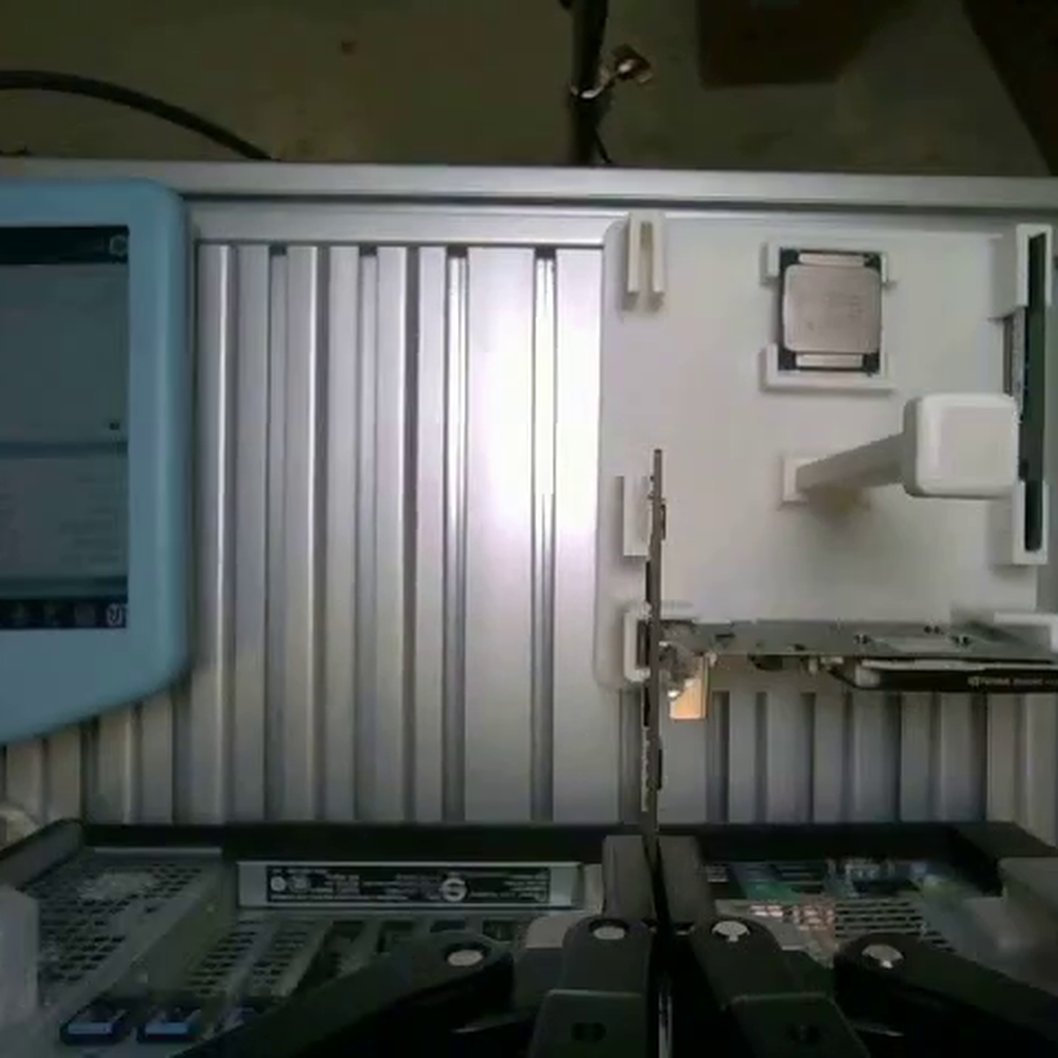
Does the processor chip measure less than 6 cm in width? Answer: yes
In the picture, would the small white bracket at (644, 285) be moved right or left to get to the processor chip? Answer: right
